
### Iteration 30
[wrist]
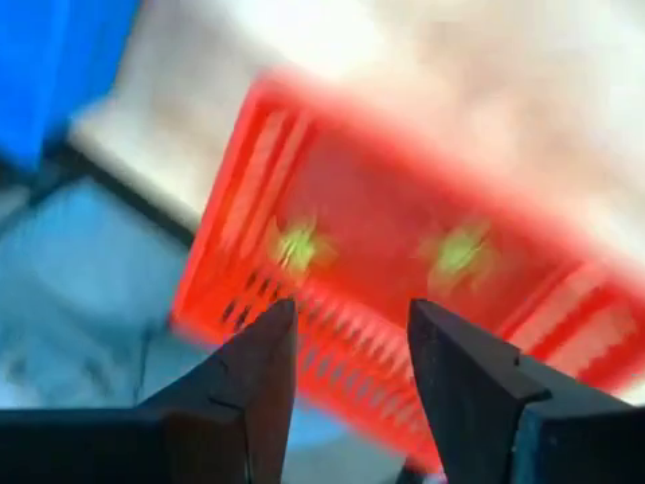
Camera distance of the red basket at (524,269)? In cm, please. 19.5 cm
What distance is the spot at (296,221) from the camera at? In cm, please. 21.5 cm

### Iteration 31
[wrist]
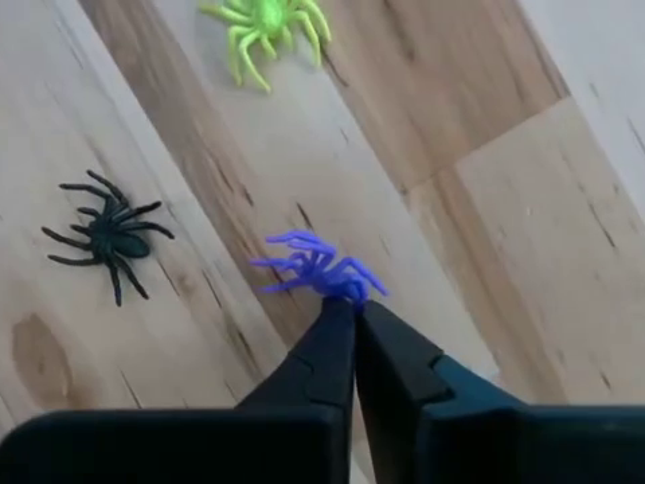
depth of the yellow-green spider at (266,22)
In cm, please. 8.1 cm
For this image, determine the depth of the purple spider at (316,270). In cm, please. 8.9 cm

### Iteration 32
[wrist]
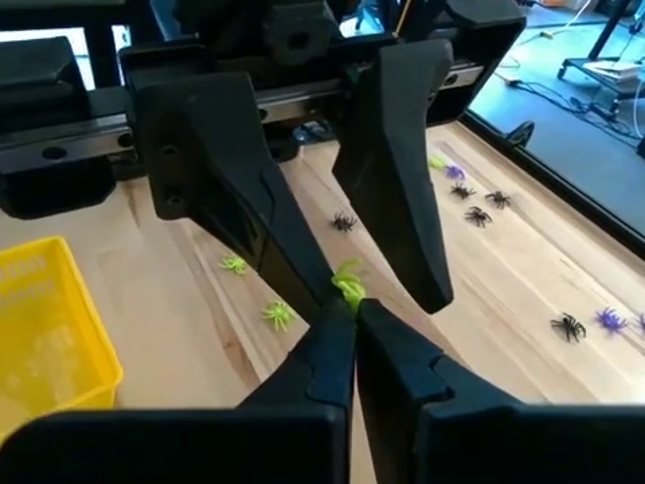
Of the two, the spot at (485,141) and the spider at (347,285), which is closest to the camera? the spider at (347,285)
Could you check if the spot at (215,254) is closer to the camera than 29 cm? no
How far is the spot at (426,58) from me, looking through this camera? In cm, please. 13.4 cm
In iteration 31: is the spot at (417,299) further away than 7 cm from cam yes
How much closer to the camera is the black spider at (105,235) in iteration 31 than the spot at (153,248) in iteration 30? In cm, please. 16.0 cm
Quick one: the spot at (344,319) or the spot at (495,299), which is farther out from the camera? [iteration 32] the spot at (495,299)
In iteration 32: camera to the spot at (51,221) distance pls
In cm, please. 44.2 cm
